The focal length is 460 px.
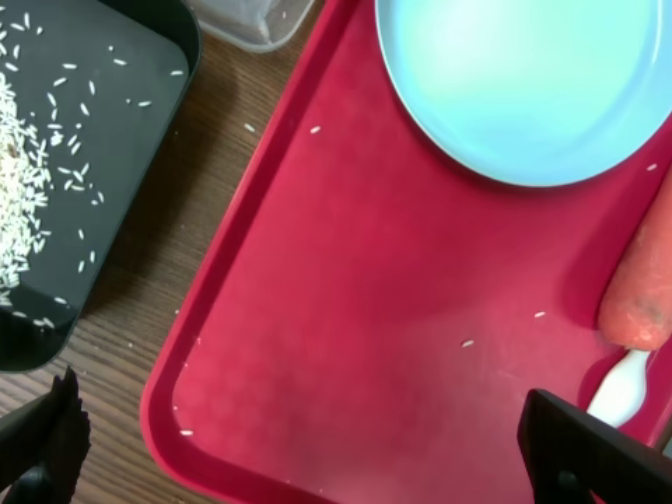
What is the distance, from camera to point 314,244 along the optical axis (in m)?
0.254

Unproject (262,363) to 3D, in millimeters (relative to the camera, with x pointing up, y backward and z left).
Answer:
(-63, -257, 42)

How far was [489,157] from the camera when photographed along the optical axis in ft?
0.866

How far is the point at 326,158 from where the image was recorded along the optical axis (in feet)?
0.821

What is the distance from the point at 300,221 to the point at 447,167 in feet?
0.295

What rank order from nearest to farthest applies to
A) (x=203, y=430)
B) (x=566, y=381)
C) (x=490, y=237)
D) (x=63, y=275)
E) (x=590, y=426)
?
(x=590, y=426), (x=63, y=275), (x=203, y=430), (x=490, y=237), (x=566, y=381)

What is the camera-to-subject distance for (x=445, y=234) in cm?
26.9

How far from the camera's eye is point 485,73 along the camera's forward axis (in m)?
0.260

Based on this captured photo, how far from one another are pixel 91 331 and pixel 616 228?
0.315 metres

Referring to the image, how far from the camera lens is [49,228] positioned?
0.225 m

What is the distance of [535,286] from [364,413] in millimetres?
129

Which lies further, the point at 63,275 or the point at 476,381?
the point at 476,381

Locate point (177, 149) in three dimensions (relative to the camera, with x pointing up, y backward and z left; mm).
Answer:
(55, -236, 84)

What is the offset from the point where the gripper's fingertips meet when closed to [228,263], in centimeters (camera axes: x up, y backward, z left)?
(2.8, -15.0, 5.0)

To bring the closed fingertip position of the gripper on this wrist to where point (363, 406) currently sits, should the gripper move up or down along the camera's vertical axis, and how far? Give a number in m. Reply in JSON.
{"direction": "down", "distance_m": 0.058}

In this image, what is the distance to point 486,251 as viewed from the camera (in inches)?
10.84

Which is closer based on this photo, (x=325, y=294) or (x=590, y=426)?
(x=590, y=426)

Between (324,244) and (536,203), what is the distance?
0.130 m

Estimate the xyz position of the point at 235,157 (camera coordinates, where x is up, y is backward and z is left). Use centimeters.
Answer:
(5.1, -24.3, 5.4)

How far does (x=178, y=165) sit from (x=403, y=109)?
0.417ft

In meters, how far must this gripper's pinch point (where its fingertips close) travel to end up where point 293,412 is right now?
0.180

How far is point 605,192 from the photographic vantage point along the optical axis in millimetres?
286

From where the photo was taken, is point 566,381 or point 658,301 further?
point 566,381

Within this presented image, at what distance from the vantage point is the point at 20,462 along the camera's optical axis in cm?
7.1

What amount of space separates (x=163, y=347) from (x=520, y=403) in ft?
0.719

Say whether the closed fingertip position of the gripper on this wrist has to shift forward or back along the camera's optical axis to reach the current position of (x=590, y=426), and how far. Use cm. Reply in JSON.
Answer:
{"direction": "back", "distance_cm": 1.7}

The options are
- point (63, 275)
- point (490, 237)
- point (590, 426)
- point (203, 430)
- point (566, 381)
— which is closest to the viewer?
point (590, 426)
